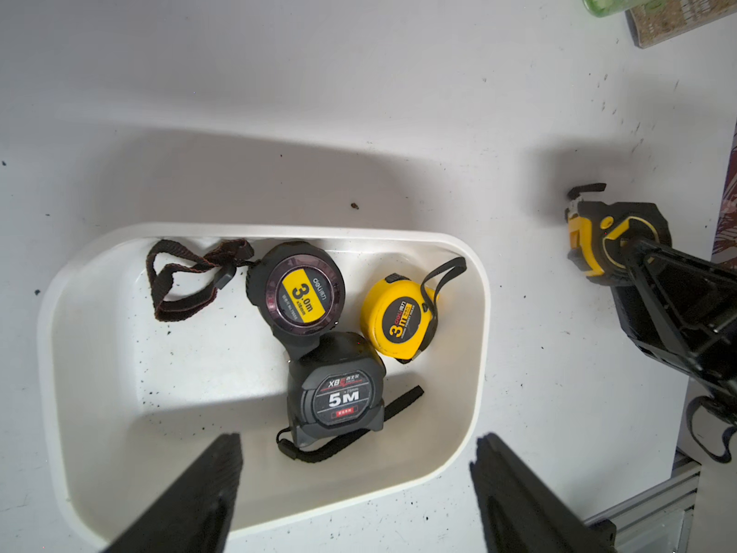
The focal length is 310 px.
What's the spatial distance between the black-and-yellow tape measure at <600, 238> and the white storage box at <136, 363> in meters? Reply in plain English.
As the crow flies, the black-and-yellow tape measure at <600, 238> to the white storage box at <136, 363> is 0.351 m.
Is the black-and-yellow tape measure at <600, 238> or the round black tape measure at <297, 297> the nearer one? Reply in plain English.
From the camera's viewpoint, the closer of the black-and-yellow tape measure at <600, 238> and the round black tape measure at <297, 297> is the round black tape measure.
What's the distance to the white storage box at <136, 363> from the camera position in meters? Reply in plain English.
From the viewpoint of this photo, the white storage box at <136, 363> is 0.198 m away.
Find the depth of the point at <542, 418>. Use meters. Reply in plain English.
Measured from the camera, the point at <542, 418> is 0.364 m away.
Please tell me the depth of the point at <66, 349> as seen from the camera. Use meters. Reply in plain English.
The point at <66, 349> sits 0.139 m from the camera.
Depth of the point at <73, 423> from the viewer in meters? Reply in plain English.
The camera sees the point at <73, 423> at a depth of 0.147 m.
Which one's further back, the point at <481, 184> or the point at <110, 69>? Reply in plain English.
For the point at <481, 184> versus the point at <110, 69>, the deeper object is the point at <481, 184>.
